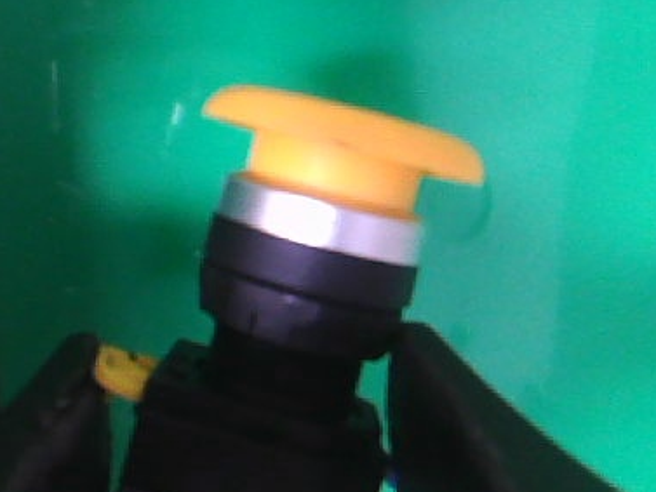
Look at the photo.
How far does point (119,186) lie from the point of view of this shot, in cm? Its depth is about 15.9 cm.
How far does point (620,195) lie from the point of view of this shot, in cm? Its depth is about 19.0 cm.
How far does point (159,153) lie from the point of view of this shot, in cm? Its depth is about 16.0 cm.
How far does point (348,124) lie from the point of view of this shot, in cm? Its depth is about 10.5 cm.
